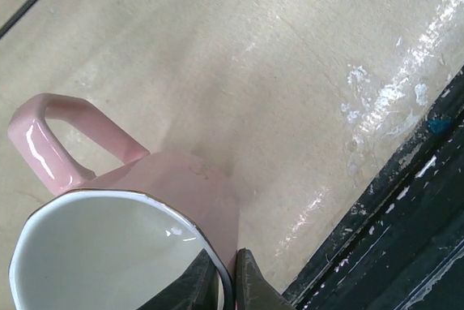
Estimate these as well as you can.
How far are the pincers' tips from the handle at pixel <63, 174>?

7.1 centimetres

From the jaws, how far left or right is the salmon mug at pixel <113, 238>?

5.7 centimetres to the left

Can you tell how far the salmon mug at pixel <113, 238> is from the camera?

16.9 centimetres

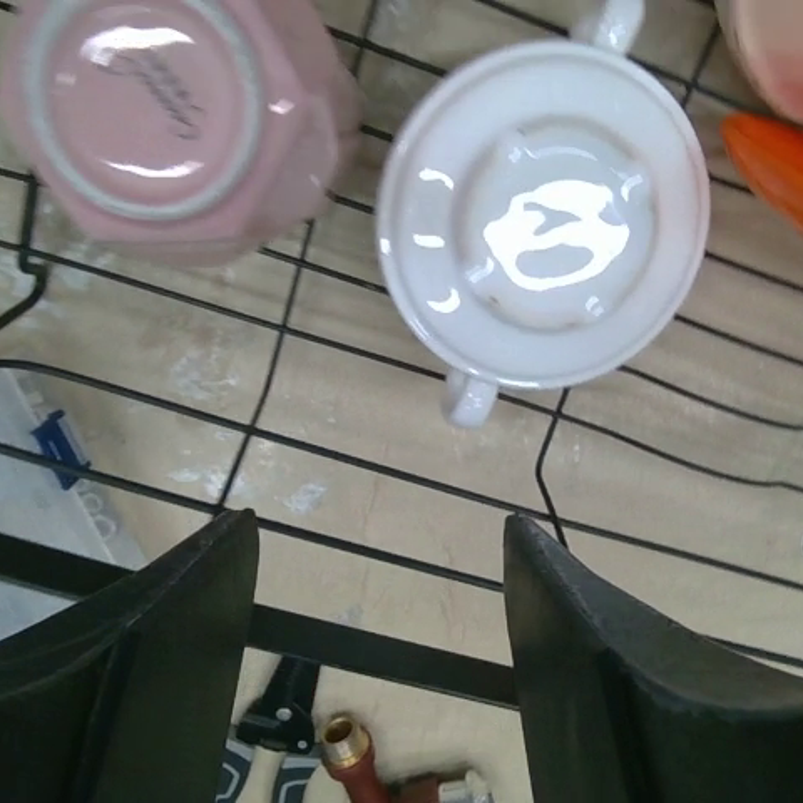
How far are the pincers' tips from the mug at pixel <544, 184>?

11.8 centimetres

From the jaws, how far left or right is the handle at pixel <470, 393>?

2.7 centimetres to the right

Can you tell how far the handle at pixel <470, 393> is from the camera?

24.9 centimetres

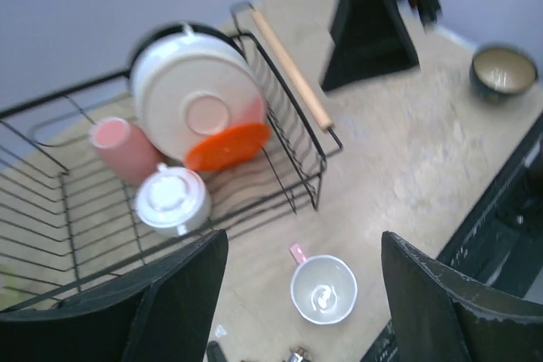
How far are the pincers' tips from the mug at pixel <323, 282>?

39.2 centimetres

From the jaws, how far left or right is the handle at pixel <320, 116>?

0.9 centimetres to the right

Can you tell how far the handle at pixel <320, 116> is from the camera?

41.5 centimetres

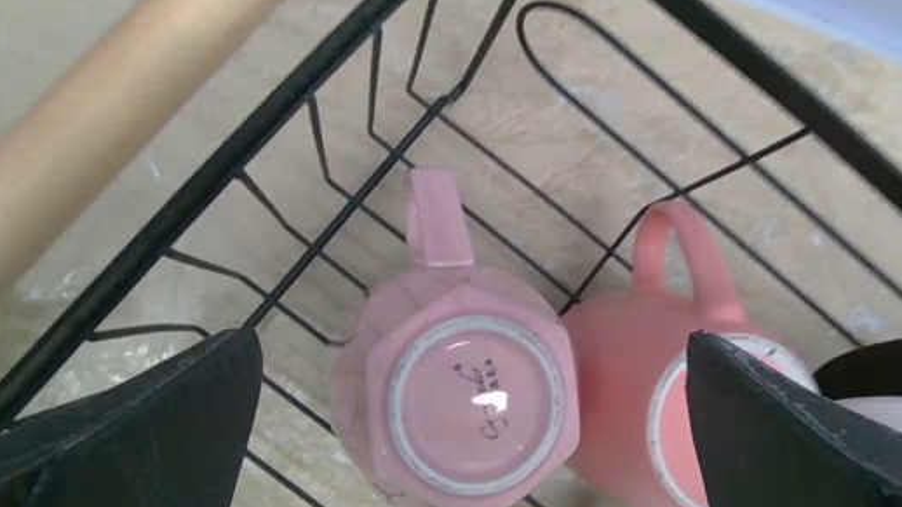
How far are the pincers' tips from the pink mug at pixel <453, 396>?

6.1 centimetres

